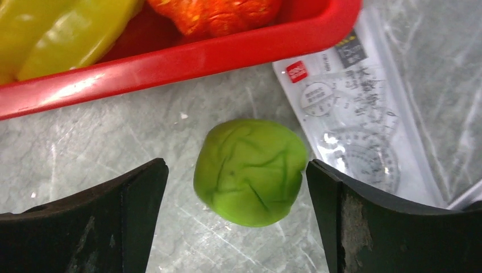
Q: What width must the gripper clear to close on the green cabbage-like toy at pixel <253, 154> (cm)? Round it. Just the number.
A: 6
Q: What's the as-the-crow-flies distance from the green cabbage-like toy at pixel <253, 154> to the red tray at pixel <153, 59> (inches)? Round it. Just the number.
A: 3
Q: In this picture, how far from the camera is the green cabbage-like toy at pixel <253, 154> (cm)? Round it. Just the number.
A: 13
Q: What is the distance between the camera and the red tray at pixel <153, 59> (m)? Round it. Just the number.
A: 0.10
